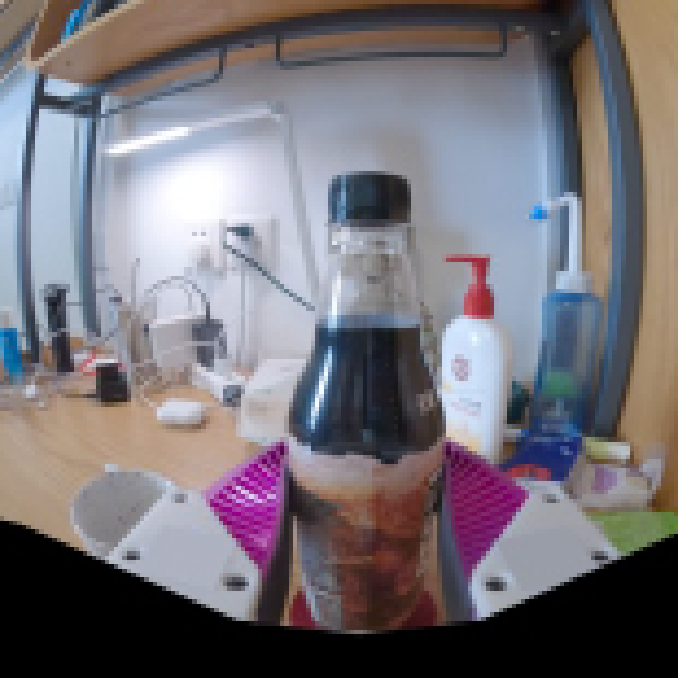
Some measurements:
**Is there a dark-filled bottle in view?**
Yes

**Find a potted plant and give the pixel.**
I don't see a potted plant.

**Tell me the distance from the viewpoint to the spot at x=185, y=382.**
Along the camera's viewing axis, the spot at x=185, y=382 is 55.8 cm out.

